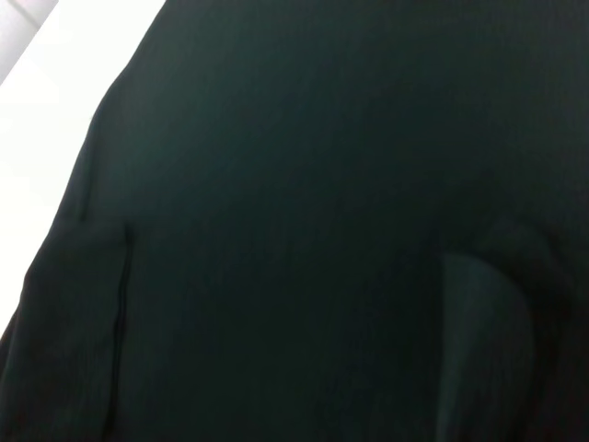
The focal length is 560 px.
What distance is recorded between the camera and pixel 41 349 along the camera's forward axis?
392 mm

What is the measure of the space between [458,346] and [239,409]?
122 millimetres

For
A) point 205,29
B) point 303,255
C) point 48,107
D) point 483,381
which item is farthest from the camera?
point 48,107

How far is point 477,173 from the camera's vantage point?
0.307 metres

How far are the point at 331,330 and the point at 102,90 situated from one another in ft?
1.365

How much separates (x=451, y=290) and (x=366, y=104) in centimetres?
15.5

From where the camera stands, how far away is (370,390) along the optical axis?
0.272m

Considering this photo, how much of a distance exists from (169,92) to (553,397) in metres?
0.406

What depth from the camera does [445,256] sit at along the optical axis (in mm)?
289

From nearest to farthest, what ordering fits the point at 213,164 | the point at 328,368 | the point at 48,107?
the point at 328,368
the point at 213,164
the point at 48,107

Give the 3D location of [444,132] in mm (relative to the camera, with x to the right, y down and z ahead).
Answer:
(86, -54, 333)

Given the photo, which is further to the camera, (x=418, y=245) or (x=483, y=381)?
(x=418, y=245)

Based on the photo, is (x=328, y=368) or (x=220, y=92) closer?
(x=328, y=368)

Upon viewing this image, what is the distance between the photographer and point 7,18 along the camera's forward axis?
2.532 feet

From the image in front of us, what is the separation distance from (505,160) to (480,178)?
0.016m

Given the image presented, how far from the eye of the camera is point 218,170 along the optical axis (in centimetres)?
41.9

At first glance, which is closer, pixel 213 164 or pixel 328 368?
pixel 328 368

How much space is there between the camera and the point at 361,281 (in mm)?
307

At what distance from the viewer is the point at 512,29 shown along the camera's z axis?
35.0cm

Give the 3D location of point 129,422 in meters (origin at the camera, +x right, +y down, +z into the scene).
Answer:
(-0.101, 0.118, 0.334)

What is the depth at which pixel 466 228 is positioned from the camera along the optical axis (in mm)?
292

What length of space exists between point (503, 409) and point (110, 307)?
26.6cm

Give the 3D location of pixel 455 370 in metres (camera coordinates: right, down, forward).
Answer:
(0.071, 0.067, 0.256)
